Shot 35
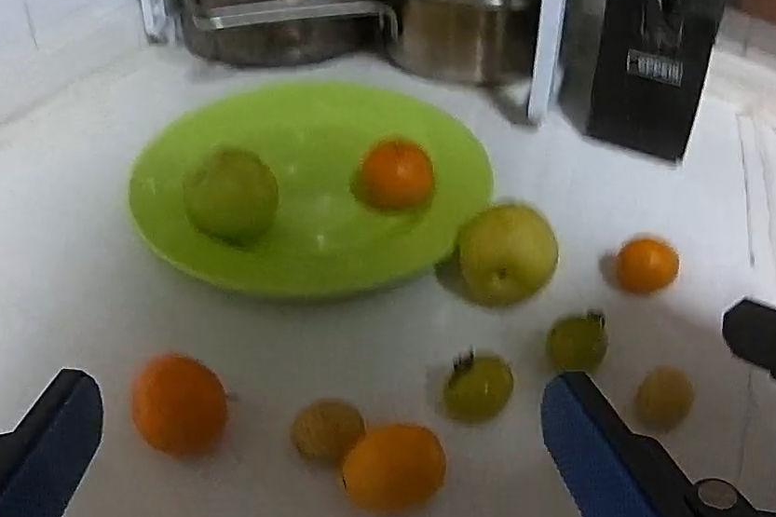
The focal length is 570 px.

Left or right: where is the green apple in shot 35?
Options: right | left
left
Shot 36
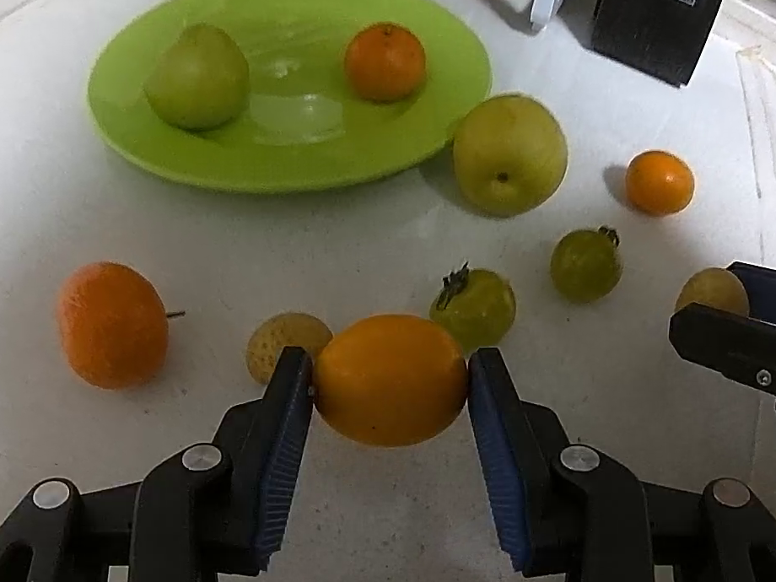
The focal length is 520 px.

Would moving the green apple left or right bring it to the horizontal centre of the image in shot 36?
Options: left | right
left
